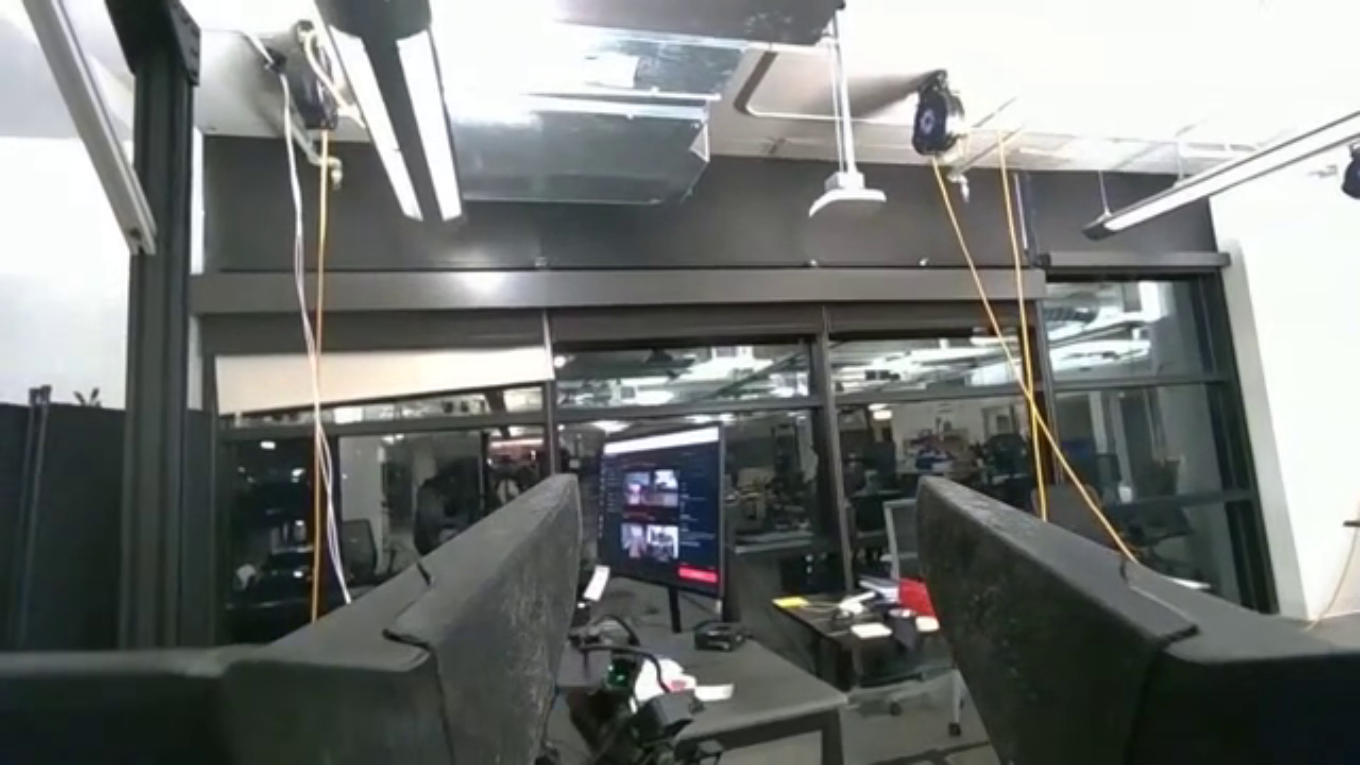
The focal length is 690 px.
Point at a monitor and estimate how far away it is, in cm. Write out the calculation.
Location: (659, 468)
Edges: (659, 434), (659, 583)
Span in the image = 583 − 434 = 149 px
Real span ≈ 30.2 cm
Depth = focal length × real span ÷ span in the image = 690 × 30.2 ÷ 149 = 139.9 cm
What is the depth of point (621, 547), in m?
1.553
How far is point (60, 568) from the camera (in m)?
2.143
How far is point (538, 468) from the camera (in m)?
3.543
